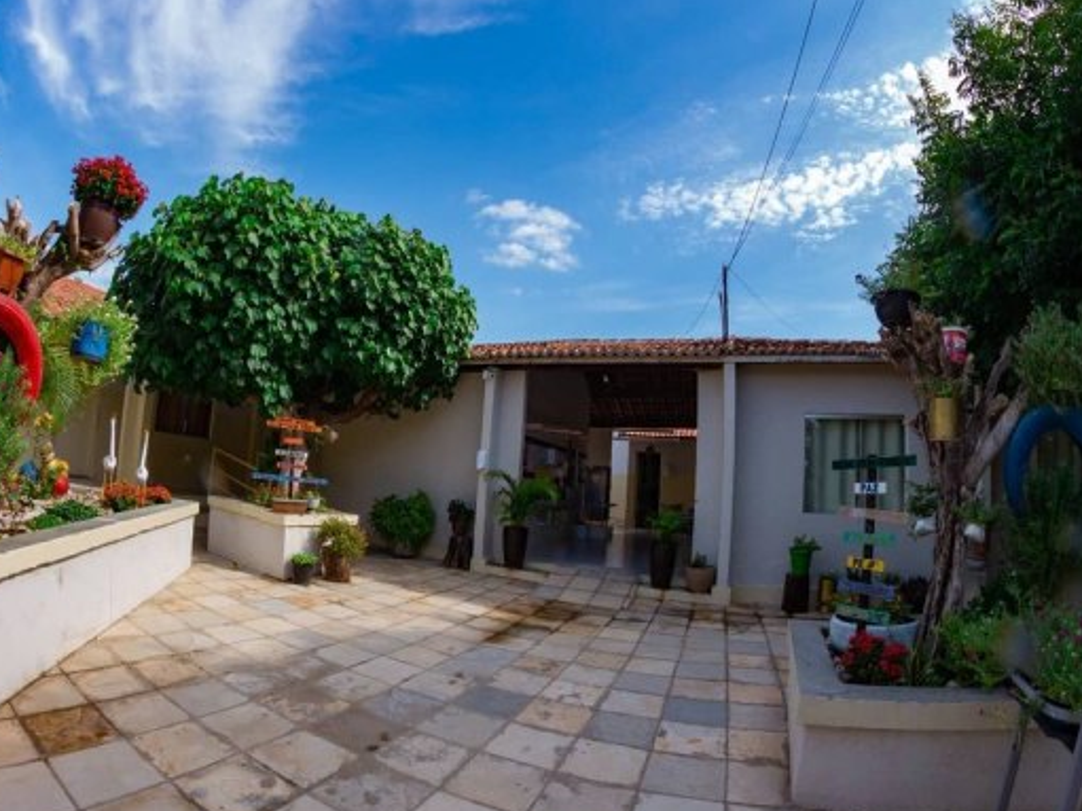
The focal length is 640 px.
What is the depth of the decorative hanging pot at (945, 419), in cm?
384.6
